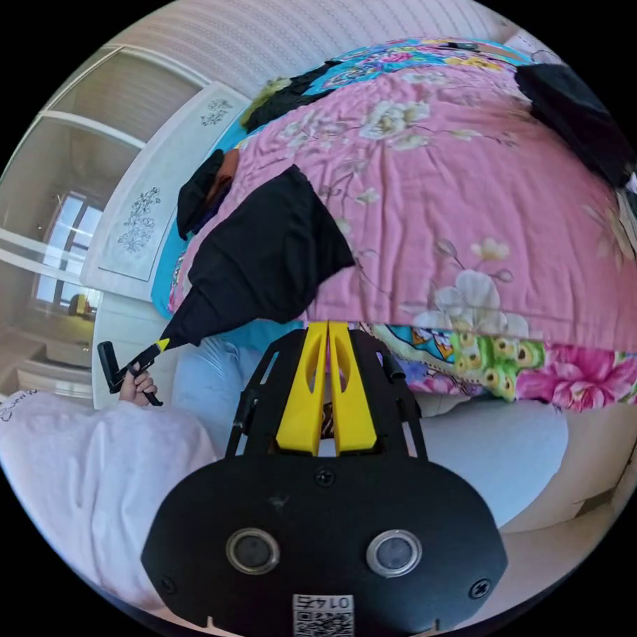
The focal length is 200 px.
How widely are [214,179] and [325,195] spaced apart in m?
0.509

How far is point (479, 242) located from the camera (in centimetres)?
16.8

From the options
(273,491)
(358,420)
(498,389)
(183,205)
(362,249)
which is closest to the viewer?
(273,491)

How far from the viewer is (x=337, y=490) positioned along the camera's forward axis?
0.039 meters

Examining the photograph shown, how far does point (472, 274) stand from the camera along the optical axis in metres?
0.171

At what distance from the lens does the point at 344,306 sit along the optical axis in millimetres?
264

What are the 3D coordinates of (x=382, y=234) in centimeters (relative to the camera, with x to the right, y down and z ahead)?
(8.4, -11.3, 24.3)

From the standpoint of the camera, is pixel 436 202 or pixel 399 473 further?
pixel 436 202

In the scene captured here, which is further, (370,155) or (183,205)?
(183,205)

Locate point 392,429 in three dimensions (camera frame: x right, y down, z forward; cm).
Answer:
(2.5, 3.8, 5.9)

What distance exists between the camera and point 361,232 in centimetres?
26.2

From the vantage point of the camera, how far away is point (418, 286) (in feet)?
0.676

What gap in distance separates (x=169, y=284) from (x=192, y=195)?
472mm

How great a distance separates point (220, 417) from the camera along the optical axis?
39.5 cm

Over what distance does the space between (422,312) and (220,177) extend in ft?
2.452

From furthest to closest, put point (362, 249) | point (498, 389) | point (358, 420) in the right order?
point (362, 249)
point (498, 389)
point (358, 420)

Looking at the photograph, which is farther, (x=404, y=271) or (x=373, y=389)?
(x=404, y=271)

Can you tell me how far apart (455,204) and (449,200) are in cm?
1.1

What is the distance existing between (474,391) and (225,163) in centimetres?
96.0

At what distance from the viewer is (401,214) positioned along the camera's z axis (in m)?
0.231

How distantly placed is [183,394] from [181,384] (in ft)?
0.102

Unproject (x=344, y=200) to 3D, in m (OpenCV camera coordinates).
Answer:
(0.042, -0.195, 0.291)

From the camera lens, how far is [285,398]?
7.2 centimetres
